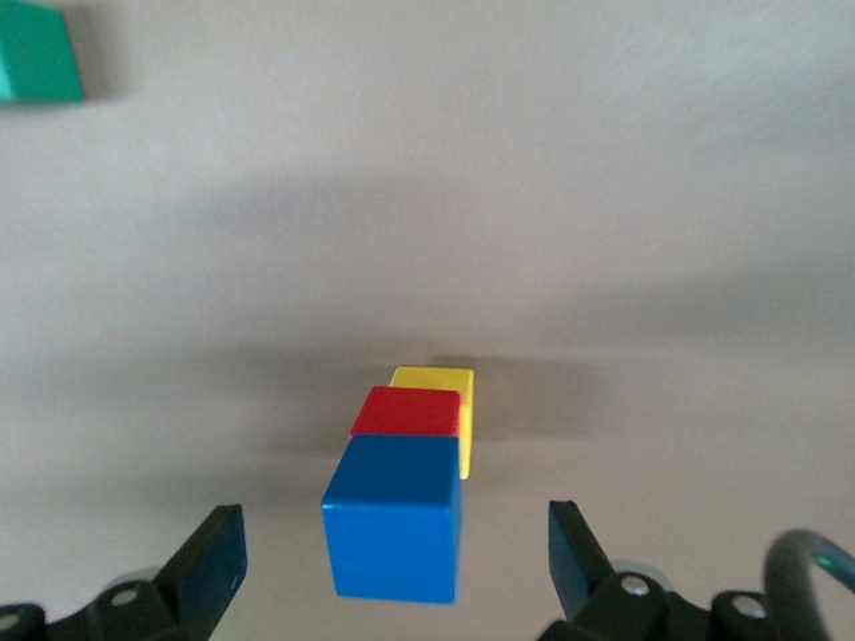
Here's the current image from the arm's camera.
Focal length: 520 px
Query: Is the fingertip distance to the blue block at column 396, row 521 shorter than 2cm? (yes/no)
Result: No.
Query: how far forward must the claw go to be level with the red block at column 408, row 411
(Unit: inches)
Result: Around 3.8in.
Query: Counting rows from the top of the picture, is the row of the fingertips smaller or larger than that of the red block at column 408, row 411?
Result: Larger.
